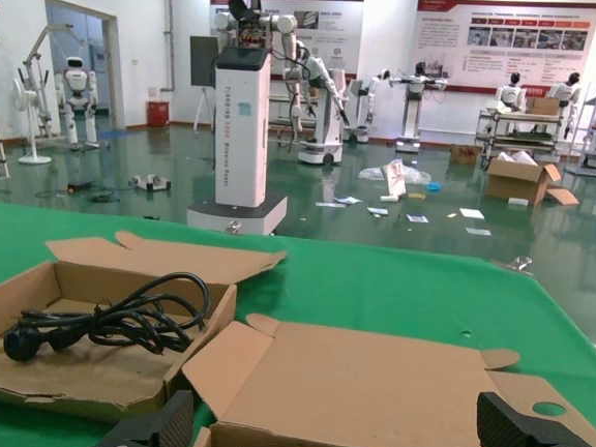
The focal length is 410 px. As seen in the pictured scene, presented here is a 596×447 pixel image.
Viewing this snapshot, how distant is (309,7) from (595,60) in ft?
14.21

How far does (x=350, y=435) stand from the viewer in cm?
29.1

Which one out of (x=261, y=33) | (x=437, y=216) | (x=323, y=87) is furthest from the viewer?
(x=323, y=87)

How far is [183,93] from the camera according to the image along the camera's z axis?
7.04 meters

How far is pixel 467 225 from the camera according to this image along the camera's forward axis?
349.4 centimetres

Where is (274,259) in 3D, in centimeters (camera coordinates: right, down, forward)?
(-3.6, 5.5, 62.7)

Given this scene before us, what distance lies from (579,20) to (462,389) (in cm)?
737.8

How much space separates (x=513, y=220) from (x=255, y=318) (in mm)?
3824

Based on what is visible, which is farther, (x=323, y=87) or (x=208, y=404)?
(x=323, y=87)

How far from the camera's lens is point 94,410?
1.066 feet

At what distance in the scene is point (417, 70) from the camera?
6337 millimetres

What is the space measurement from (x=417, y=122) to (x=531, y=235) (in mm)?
3570

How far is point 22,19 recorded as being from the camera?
4.84 meters

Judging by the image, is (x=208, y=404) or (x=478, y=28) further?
(x=478, y=28)

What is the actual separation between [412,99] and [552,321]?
20.500 feet

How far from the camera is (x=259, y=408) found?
0.31 m

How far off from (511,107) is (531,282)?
580.3 cm

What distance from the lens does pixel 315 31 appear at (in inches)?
257.96

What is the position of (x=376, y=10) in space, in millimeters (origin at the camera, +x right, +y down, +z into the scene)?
(1213, -3299, 6306)

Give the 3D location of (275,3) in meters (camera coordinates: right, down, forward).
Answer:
(-0.357, -3.545, 6.583)

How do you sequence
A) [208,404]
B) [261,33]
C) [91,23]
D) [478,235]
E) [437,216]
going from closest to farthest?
[208,404] < [261,33] < [478,235] < [437,216] < [91,23]

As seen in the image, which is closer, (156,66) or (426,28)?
(426,28)

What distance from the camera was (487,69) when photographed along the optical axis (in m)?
6.18
